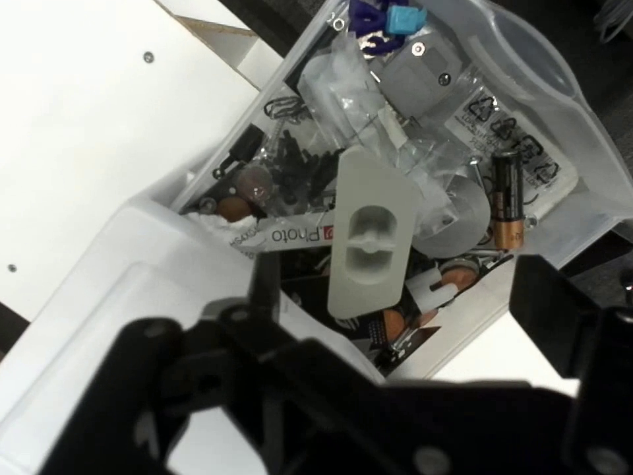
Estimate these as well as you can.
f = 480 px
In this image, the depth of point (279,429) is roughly 100 mm.
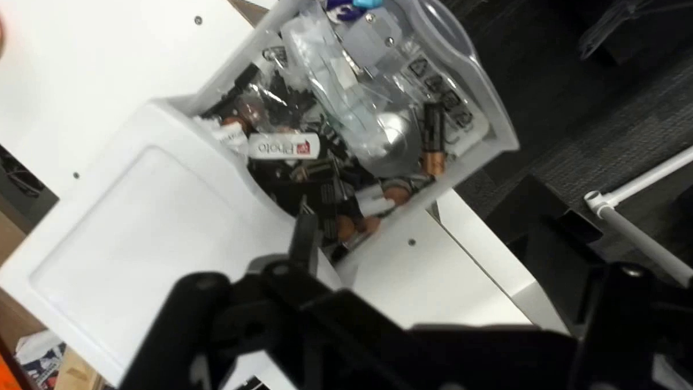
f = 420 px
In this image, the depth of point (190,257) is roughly 275 mm.
